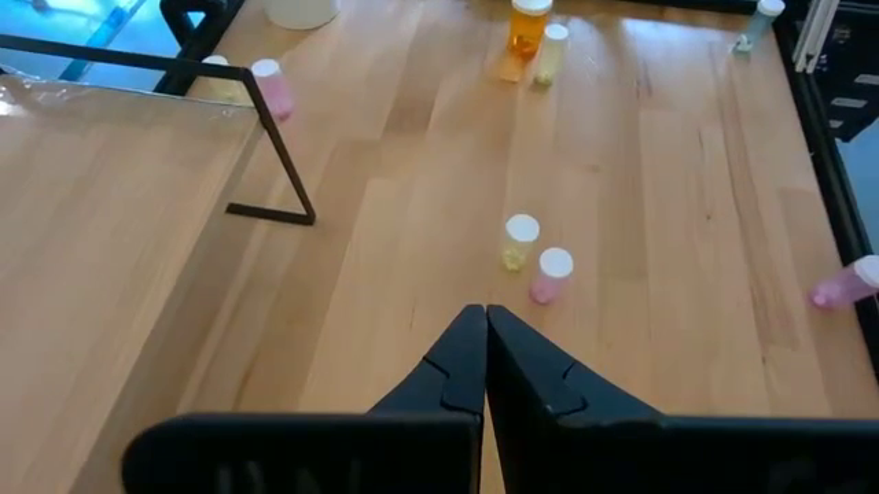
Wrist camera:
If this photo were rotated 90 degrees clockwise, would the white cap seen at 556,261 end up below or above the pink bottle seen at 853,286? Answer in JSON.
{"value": "above"}
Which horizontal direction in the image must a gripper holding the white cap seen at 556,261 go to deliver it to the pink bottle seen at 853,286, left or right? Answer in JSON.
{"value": "right"}
